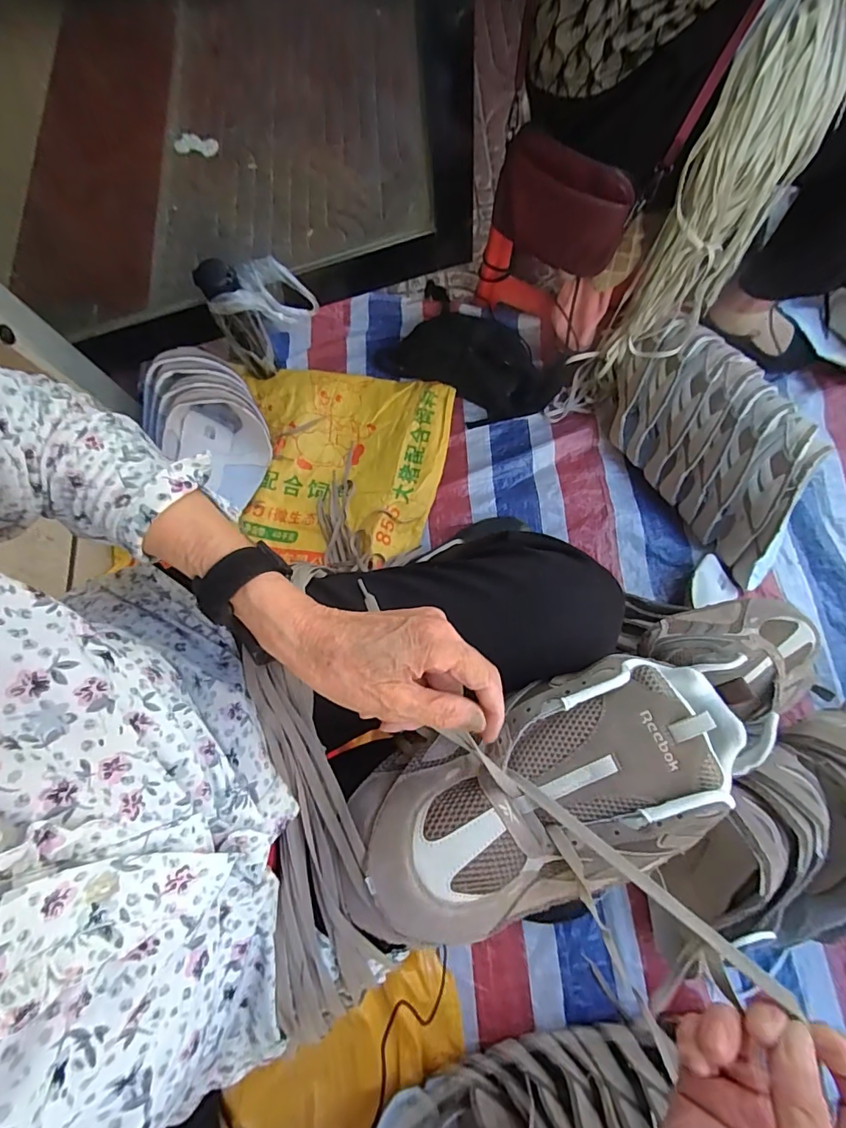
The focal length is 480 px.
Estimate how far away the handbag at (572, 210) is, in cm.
66.6
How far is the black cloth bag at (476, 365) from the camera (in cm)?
89.3
